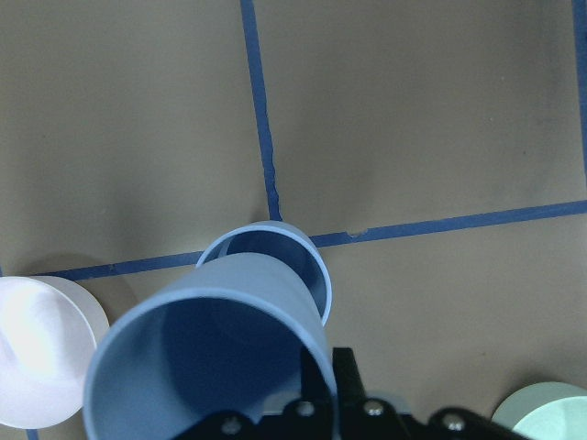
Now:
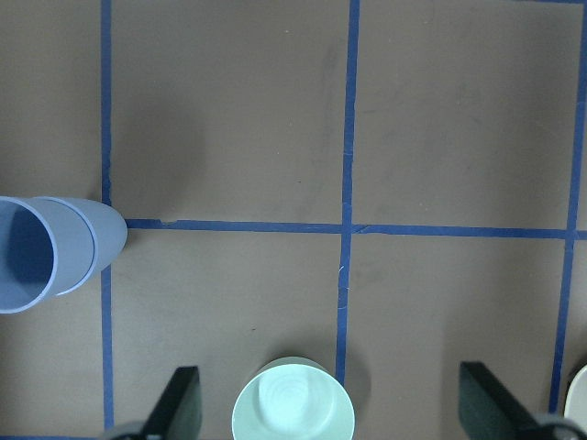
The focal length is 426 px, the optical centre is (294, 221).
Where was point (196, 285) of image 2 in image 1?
[403, 308]
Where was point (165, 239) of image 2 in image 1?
[356, 256]
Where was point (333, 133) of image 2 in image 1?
[563, 79]
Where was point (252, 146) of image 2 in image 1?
[455, 116]
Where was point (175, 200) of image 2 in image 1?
[362, 203]
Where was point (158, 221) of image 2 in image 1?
[344, 234]
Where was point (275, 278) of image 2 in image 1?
[506, 284]
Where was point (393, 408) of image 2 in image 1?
out of view
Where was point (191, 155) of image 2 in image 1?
[375, 142]
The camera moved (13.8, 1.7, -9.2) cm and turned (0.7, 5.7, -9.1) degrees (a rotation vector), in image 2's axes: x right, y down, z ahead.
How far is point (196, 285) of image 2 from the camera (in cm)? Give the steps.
Same point in image 1: (403, 308)
Lens distortion: small
Corrected for the turn = (403, 308) rotated by (-0.7, -5.7, 9.1) degrees = (344, 324)
Shift in x = 344 − 196 = 148 px
Pixels from centre = 344 − 294 = 50 px
Depth = (focal length × move right − pixels from centre × move ahead) / shift = (426 × 13.8 − 50 × (-9.2)) / 148 = (5878.8 − (-460)) / 148 = 6338.8 / 148 = 42.8 cm
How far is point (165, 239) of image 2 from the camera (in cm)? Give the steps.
Same point in image 1: (356, 256)
Lens distortion: small
Corrected for the turn = (356, 256) rotated by (-0.7, -5.7, 9.1) degrees = (307, 267)
Shift in x = 307 − 165 = 142 px
Pixels from centre = 307 − 294 = 13 px
Depth = (focal length × move right − pixels from centre × move ahead) / shift = (426 × 13.8 − 13 × (-9.2)) / 142 = (5878.8 − (-119.6)) / 142 = 5998.4 / 142 = 42.2 cm
